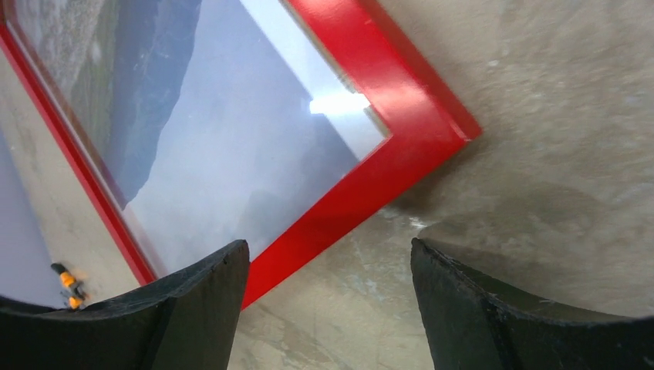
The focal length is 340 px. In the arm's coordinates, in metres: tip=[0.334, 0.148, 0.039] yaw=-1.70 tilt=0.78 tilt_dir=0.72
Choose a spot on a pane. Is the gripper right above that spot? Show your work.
Pane: pixel (224, 125)
Where the gripper would land: (348, 236)
Error right in the picture ≈ -0.099 m
Error up in the picture ≈ 0.044 m
Picture right, in the arm's axes = (cos(yaw), sin(yaw)) = (cos(-1.70), sin(-1.70)) = (-0.129, -0.992)
Picture up, in the arm's axes = (-sin(yaw), cos(yaw)) = (0.992, -0.129)
Move = error right × picture right + error up × picture up = -0.099 × (-0.129, -0.992) + 0.044 × (0.992, -0.129) = (0.056, 0.093) m
New position = tip + move = (0.334, 0.148) + (0.056, 0.093) = (0.390, 0.241) m
Distance to move = √(0.056² + 0.093²) = 0.109 m
Lined up (within 0.02 m)? 0.109 ≥ 0.02, so no
